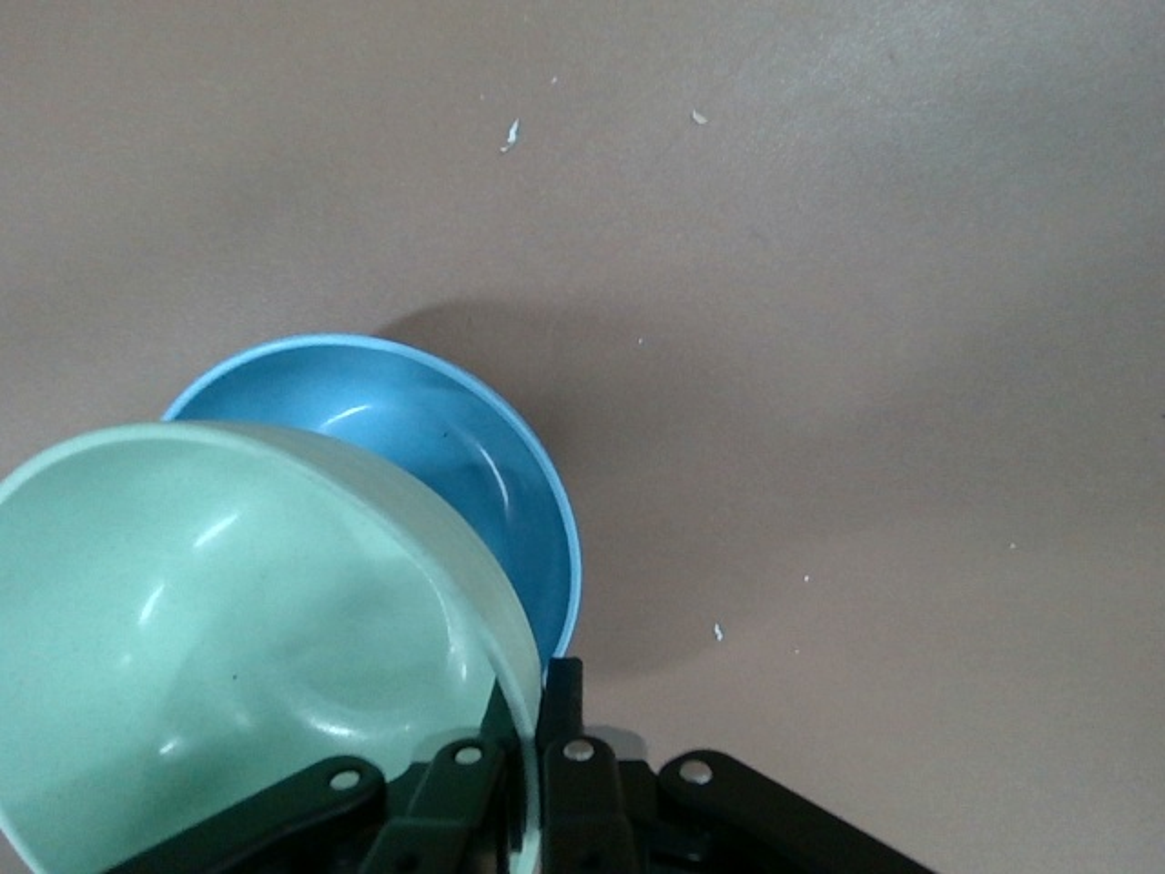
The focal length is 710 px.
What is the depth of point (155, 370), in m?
0.26
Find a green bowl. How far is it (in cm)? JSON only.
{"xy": [241, 605], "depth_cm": 18.3}
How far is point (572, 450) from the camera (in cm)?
25.0
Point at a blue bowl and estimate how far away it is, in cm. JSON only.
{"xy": [383, 396], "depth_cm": 23.5}
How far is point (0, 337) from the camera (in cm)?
25.8
